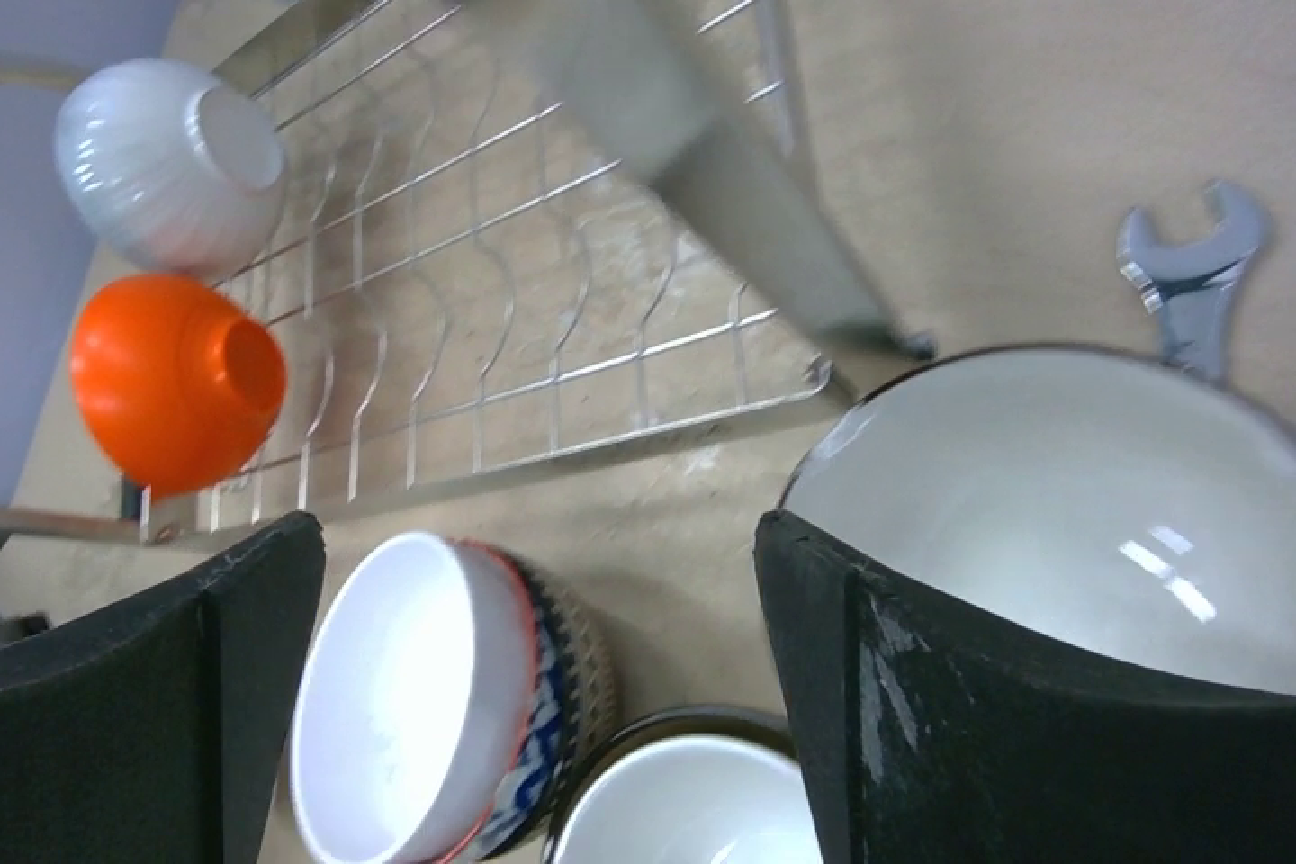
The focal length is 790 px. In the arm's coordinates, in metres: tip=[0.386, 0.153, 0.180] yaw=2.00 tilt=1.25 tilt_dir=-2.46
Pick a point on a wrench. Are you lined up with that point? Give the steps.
Wrench: at (1192, 270)
Spot straight below the gripper: (821, 586)
Error right in the image ~ 0.120 m
Error up in the image ~ 0.086 m
Image right, in the arm's axes = (cos(yaw), sin(yaw)) = (cos(2.00), sin(2.00)) = (-0.416, 0.909)
Image up, in the arm's axes = (-sin(yaw), cos(yaw)) = (-0.909, -0.416)
Move = error right * image right + error up * image up = 0.120 * (-0.416, 0.909) + 0.086 * (-0.909, -0.416) = (-0.128, 0.073) m
Goal = tip + move = (0.386, 0.153) + (-0.128, 0.073) = (0.258, 0.226) m
Distance to move = sqrt((-0.128)**2 + 0.073**2) = 0.147 m
Lined up (within 0.02 m)? 0.147 >= 0.02, so no
